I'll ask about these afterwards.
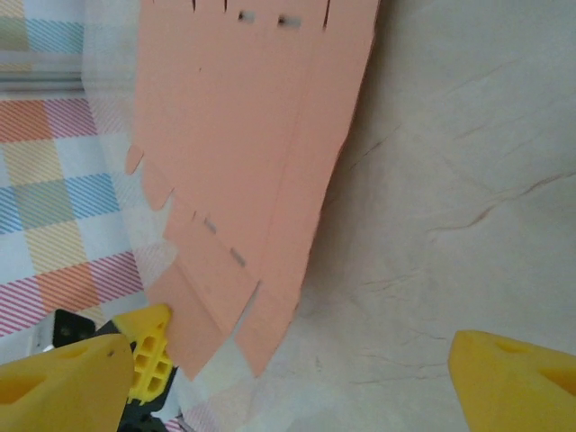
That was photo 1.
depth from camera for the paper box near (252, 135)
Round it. 22 centimetres
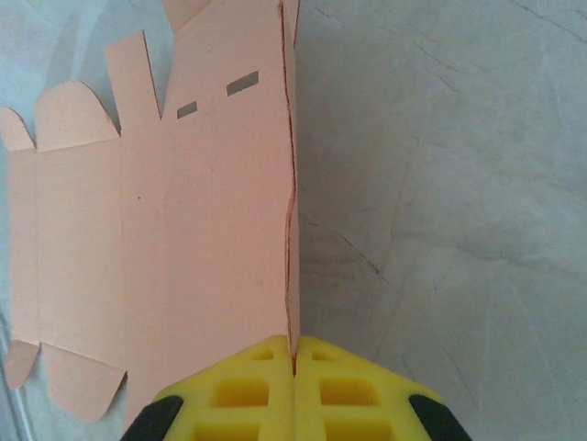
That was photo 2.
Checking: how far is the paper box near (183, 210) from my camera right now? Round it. 18 centimetres
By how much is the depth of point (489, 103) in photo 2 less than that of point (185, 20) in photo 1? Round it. 14 centimetres
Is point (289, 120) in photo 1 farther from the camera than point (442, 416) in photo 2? Yes
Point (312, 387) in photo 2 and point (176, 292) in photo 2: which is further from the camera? Point (176, 292) in photo 2
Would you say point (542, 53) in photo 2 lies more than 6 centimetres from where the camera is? Yes
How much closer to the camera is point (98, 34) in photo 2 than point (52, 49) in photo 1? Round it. 39 centimetres
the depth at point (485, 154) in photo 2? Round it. 14 centimetres
